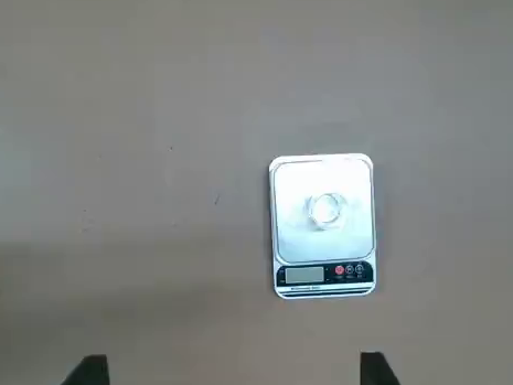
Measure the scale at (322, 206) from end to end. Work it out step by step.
Actual size ≈ 20.1 cm
Endpoints: (320, 155), (326, 295)
Size in the image = sqrt((326 - 320)^2 + (295 - 155)^2) = 140 px
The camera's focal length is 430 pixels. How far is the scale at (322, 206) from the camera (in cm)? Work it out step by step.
Distance = focal length * actual size / size in the image = 430 * 20.1 / 140 = 61.7 cm
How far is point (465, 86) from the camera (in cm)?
62.3
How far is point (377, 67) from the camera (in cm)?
61.7
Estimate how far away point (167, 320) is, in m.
0.63
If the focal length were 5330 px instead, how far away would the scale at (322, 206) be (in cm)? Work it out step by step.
Distance = focal length * actual size / size in the image = 5330 * 20.1 / 140 = 765.2 cm
